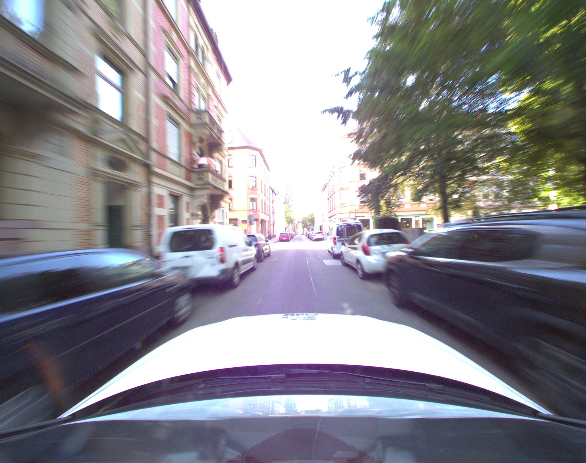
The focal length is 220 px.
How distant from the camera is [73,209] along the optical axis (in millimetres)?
6018

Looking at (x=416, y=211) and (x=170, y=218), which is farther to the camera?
(x=416, y=211)

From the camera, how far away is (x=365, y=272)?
22.3 feet

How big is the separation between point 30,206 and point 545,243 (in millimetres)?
8886

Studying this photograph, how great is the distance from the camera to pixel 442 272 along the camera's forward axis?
9.97ft

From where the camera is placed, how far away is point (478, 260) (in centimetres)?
253

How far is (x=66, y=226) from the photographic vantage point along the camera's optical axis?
5794 mm

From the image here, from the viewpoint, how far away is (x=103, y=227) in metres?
6.95

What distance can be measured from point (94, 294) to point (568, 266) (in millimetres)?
4285

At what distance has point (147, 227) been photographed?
9055mm

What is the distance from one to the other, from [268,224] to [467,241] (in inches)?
1606

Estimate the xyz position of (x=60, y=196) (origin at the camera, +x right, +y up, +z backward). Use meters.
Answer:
(-6.15, 0.87, -5.68)

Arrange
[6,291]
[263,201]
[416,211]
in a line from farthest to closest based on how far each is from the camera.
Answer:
[263,201]
[416,211]
[6,291]

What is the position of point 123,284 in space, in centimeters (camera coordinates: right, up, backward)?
(-203, -62, -256)

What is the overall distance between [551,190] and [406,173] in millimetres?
6816

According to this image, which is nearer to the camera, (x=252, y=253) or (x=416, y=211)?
(x=252, y=253)

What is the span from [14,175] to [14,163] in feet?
0.83

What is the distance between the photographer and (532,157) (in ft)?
36.3

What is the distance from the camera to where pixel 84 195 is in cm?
646

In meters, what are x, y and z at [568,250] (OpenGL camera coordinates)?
(2.19, -0.16, -1.77)

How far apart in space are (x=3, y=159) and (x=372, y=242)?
9.10m

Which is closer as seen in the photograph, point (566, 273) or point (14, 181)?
point (566, 273)

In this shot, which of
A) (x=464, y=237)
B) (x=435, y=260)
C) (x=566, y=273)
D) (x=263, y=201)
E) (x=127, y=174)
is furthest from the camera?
(x=263, y=201)
